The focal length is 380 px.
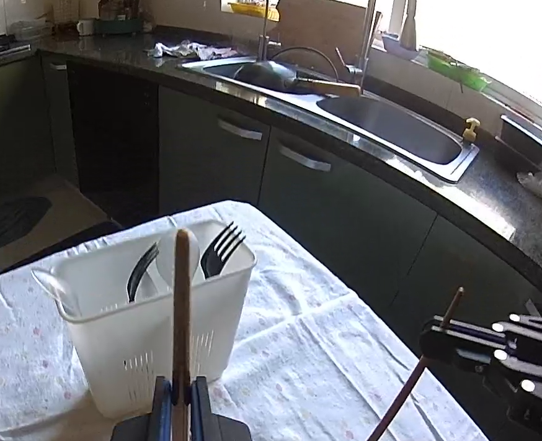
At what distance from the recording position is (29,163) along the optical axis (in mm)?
1635

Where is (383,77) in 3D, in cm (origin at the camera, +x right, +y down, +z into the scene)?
(39.3, -48.4, 118.6)

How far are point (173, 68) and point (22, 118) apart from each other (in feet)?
3.184

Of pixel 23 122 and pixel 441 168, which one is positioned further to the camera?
pixel 23 122

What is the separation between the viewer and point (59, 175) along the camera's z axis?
1.793 m

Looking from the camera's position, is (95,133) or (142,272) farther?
(95,133)

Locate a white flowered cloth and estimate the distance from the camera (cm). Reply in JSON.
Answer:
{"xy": [306, 361], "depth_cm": 40.2}

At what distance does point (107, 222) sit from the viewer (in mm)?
1625

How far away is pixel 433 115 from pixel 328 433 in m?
1.032

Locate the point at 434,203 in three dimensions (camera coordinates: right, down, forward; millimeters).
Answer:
(304, -43, 665)

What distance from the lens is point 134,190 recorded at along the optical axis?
1349mm

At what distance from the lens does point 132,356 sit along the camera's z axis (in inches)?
10.01

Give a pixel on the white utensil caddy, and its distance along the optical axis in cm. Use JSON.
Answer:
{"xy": [157, 324], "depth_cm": 24.8}

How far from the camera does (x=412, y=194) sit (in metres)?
0.689

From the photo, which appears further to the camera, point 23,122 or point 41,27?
point 41,27

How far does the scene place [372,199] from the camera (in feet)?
2.470

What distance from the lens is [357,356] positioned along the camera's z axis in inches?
16.64

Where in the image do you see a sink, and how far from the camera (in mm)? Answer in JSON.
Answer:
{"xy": [399, 131], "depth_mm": 1067}

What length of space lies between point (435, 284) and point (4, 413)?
746mm

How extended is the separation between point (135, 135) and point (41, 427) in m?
1.084
